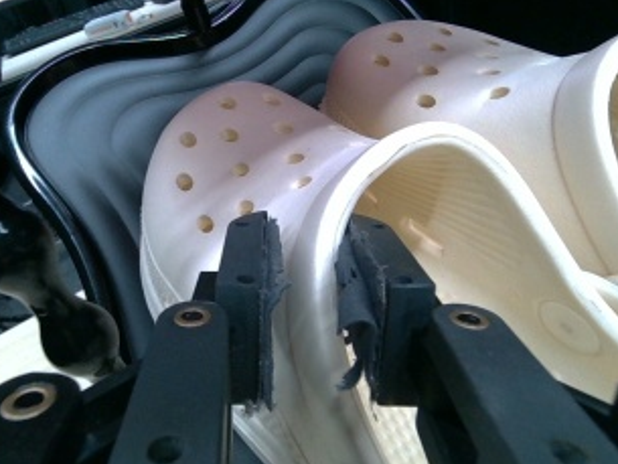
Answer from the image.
distant one of point column 29, row 173, point column 199, row 388: point column 29, row 173
distant one of point column 509, row 223, point column 114, row 110: point column 114, row 110
distant one of point column 288, row 232, point column 369, row 365: point column 288, row 232
